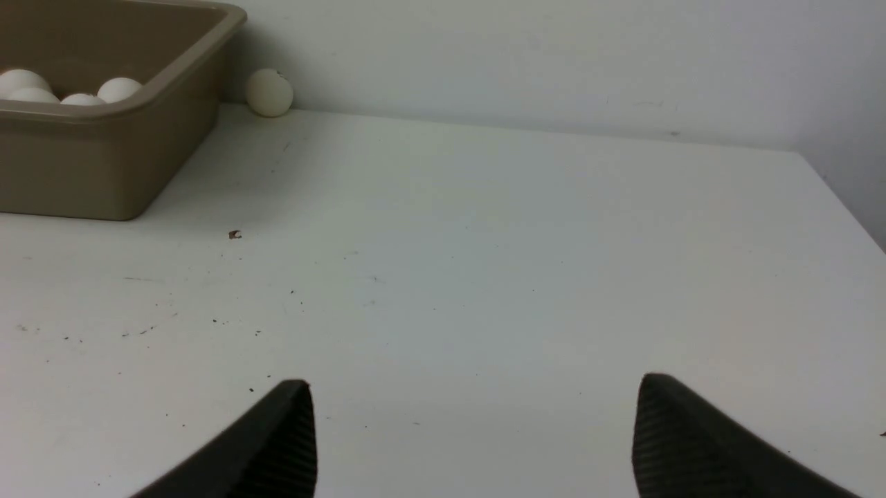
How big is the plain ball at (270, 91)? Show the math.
Actual size ~ 4.1 cm
Edge pixels: (252, 109), (285, 77)
Size in pixels = sqrt((285 - 252)**2 + (109 - 77)**2) = 46 px
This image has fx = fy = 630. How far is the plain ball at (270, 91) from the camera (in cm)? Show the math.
Depth = focal length * actual size / size in pixels = 630 * 4.1 / 46 = 56.2 cm
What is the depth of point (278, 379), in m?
0.315
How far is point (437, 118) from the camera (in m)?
0.587
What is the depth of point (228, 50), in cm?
53.2
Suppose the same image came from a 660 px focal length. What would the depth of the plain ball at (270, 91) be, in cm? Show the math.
Depth = focal length * actual size / size in pixels = 660 * 4.1 / 46 = 58.8 cm
